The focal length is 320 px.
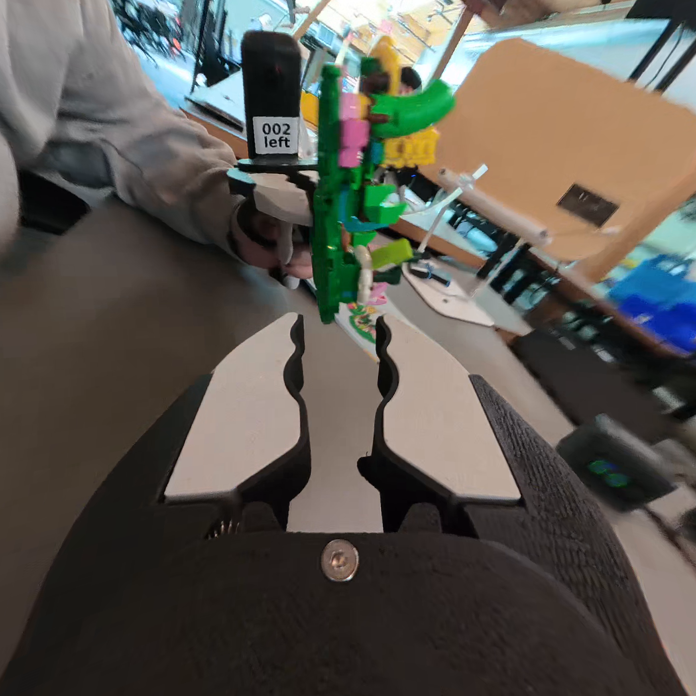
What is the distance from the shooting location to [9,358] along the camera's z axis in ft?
0.537

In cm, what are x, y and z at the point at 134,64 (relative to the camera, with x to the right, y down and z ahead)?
(-20.9, -27.8, 30.0)

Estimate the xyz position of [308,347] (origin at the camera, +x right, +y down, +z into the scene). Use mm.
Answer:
(-36, -2, 291)

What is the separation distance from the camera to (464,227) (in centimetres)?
290.6

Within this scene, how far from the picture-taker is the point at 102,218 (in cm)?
28.6

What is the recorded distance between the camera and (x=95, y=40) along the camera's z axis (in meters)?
0.247

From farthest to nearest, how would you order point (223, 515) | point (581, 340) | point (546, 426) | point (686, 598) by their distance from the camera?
point (581, 340) > point (546, 426) > point (686, 598) > point (223, 515)

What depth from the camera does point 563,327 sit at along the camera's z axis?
0.603 meters

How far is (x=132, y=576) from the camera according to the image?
0.052 metres

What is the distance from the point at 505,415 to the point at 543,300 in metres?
3.085

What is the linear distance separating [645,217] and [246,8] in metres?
5.327

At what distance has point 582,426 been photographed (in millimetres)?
353

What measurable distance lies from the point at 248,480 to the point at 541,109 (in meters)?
0.655

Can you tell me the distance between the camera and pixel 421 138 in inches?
5.89

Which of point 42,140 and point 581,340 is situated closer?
point 42,140

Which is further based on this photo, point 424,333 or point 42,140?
point 424,333

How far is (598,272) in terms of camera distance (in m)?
2.518

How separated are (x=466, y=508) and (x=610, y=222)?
0.572 metres

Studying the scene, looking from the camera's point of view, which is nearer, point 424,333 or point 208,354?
point 208,354

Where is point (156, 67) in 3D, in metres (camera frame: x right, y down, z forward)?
(-2.389, -3.491, 3.820)

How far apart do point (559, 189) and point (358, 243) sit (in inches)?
18.89

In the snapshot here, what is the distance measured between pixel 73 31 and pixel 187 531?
318mm

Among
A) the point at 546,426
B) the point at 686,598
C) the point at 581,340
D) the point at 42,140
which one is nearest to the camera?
the point at 42,140
